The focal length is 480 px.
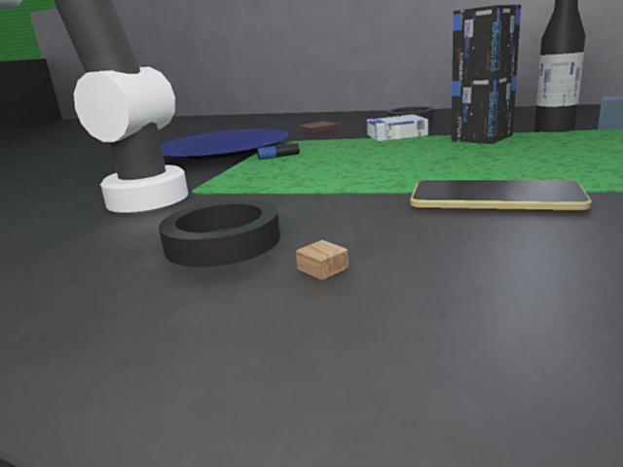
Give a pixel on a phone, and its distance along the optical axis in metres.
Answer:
[501, 195], 0.454 metres

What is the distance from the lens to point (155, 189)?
52.9 cm

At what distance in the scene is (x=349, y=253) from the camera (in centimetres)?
38.1

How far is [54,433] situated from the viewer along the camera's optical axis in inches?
8.63

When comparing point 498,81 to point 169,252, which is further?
point 498,81

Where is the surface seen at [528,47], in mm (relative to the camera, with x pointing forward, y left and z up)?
(999, -454, 391)

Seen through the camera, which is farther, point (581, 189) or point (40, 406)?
point (581, 189)

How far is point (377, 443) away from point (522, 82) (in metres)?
1.02

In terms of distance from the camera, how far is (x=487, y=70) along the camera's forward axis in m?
0.68

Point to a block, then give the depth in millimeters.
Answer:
(322, 260), 334 millimeters

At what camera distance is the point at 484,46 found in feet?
2.19

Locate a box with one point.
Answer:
(397,127)

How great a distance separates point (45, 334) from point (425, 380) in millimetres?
237

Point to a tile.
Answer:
(317, 126)

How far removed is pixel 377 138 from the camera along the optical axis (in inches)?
31.69

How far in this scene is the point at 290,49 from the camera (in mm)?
1240

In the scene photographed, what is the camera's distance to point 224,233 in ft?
1.25

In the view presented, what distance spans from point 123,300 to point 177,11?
124.6 centimetres

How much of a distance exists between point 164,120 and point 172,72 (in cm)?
98.3

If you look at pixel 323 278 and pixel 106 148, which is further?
pixel 106 148

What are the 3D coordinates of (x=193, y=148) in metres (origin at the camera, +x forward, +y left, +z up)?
(0.875, 0.217, 0.156)
